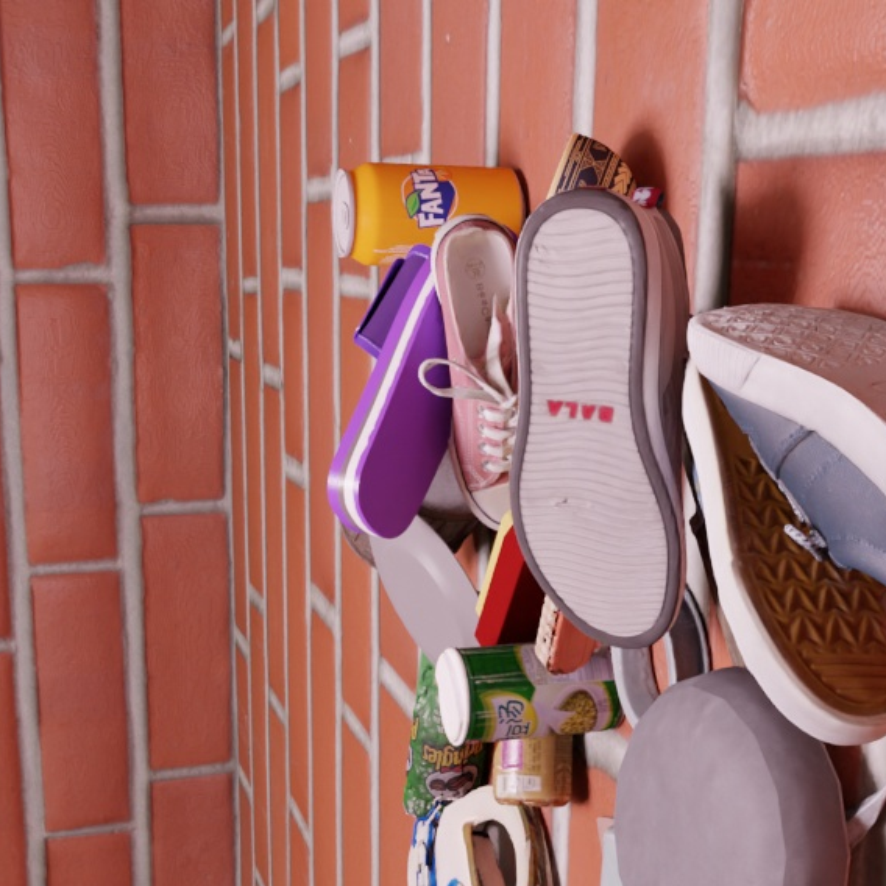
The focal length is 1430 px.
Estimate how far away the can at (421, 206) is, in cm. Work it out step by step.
Edges: (331, 212), (529, 212)
Actual size parallel to the image plane ≈ 15.6 cm
Apparent size = 529 − 331 = 198 px
Distance from the camera = focal length × actual size ÷ apparent size = 1430 × 15.6 ÷ 198 = 112.7 cm
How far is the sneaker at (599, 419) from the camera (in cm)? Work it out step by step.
Edges: (604, 192), (599, 643)
Actual size parallel to the image plane ≈ 25.3 cm
Apparent size = √((604 − 599)² + (643 − 192)²) = 451 px
Distance from the camera = focal length × actual size ÷ apparent size = 1430 × 25.3 ÷ 451 = 80.2 cm
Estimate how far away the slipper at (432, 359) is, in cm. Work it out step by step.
Edges: (442, 226), (420, 516)
Actual size parallel to the image plane ≈ 21.8 cm
Apparent size = √((442 − 420)² + (516 − 226)²) = 291 px
Distance from the camera = focal length × actual size ÷ apparent size = 1430 × 21.8 ÷ 291 = 107.1 cm
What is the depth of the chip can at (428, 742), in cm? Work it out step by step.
Edges: (430, 657), (412, 817)
Actual size parallel to the image plane ≈ 14.4 cm
Apparent size = √((430 − 412)² + (817 − 657)²) = 161 px
Distance from the camera = focal length × actual size ÷ apparent size = 1430 × 14.4 ÷ 161 = 127.9 cm
